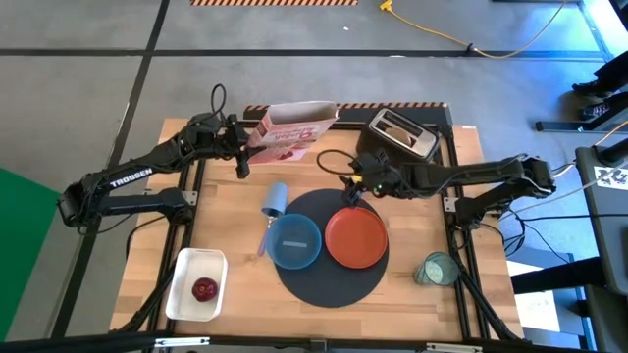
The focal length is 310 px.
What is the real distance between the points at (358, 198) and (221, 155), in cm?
38.5
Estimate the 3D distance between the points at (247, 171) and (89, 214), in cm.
37.0
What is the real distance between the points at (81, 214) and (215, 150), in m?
0.326
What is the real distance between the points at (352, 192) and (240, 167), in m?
0.304
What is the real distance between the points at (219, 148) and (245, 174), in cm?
9.5
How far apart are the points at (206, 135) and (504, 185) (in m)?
0.746
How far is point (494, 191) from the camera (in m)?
0.813
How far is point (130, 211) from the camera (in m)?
0.825
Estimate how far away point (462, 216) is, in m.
0.911
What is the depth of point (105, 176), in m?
0.702
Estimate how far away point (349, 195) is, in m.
0.804
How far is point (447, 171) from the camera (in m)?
0.704
